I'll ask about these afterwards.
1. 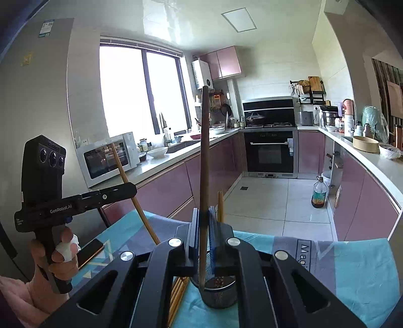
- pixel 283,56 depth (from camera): 1.8 m
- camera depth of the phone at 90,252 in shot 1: 0.4 m
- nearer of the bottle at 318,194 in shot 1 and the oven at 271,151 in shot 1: the bottle
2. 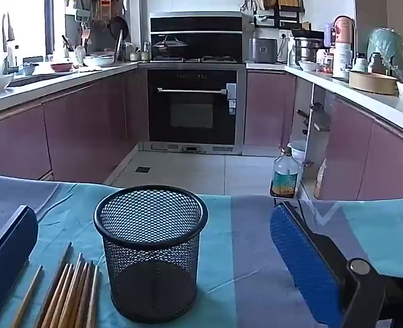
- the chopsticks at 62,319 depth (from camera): 0.2 m
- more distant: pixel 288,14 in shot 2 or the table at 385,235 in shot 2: pixel 288,14 in shot 2
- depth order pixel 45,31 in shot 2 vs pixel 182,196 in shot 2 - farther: pixel 45,31 in shot 2
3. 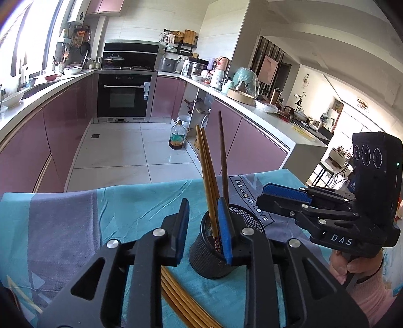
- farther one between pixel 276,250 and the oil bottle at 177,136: the oil bottle at 177,136
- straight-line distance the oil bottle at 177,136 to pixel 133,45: 1.7 m
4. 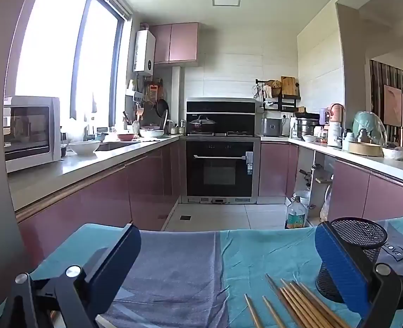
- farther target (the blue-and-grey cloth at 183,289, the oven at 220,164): the oven
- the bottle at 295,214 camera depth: 1.7 m
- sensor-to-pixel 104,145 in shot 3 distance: 1.5 m
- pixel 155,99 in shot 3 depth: 2.0 m
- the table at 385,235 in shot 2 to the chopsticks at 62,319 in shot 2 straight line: 0.4 m
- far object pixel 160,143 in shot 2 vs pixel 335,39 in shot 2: pixel 160,143 in shot 2
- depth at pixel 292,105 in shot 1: 2.0 m
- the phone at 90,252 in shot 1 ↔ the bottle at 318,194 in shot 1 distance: 1.9 m
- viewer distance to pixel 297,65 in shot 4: 2.6 m
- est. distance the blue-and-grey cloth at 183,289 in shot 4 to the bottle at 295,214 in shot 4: 1.7 m
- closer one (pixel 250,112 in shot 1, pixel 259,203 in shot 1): pixel 259,203 in shot 1
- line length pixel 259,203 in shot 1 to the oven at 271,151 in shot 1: 0.9 m
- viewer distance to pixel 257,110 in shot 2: 2.3 m
